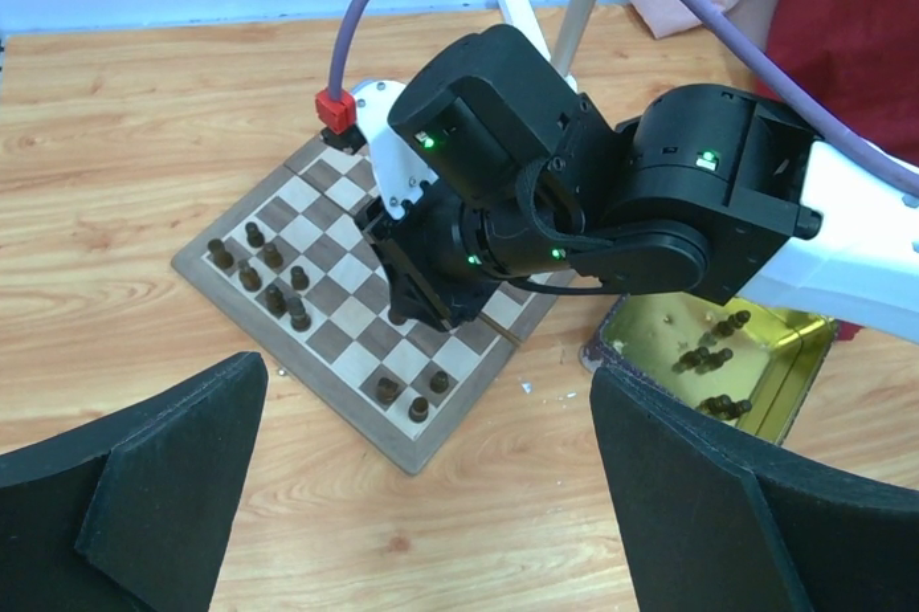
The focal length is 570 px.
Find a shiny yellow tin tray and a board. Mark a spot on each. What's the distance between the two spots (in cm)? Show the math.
Shiny yellow tin tray: at (658, 326), depth ≈ 55.0 cm
Board: at (354, 350), depth ≈ 49.1 cm
Difference across the image ≈ 28.6 cm
Depth difference = 55.0 - 49.1 = 5.9 cm
Distance = sqrt(difference across the image^2 + depth difference^2) = sqrt(28.6^2 + 5.9^2) = 29.2 cm
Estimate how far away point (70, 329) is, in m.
0.501
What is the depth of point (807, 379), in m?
0.492
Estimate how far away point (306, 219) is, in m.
0.538
